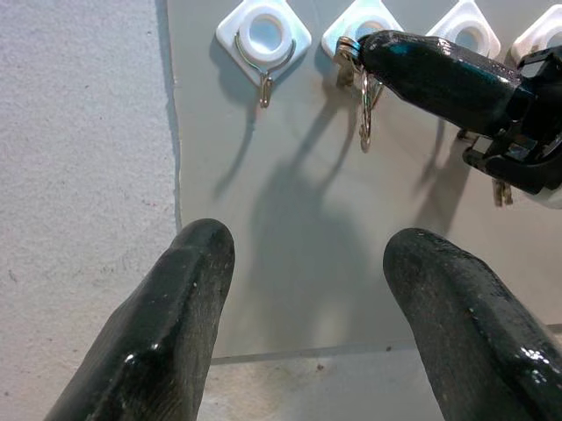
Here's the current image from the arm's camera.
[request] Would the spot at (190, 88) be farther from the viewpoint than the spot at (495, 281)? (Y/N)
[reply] Y
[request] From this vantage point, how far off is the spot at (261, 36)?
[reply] 19.9 cm.
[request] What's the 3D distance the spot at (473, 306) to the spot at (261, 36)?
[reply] ~18.4 cm
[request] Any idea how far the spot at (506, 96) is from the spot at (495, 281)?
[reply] That's roughly 12.5 cm.
